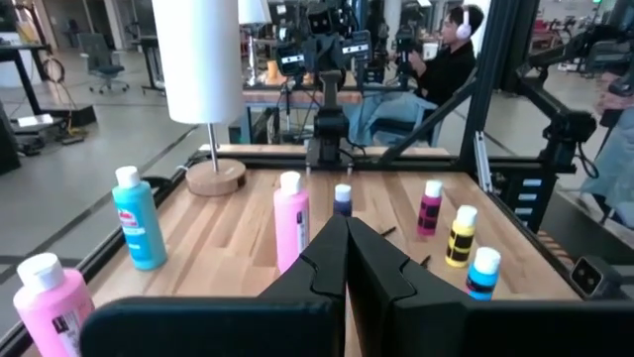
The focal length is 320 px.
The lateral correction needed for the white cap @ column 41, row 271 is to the left.
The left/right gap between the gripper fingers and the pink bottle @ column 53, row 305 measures 242 mm to the left.
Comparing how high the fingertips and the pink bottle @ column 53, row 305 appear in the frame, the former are higher.
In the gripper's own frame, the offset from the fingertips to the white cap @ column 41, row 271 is 249 mm to the left, 110 mm down and 133 mm forward.
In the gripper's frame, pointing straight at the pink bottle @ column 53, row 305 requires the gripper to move down.
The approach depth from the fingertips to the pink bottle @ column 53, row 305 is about 126 mm.
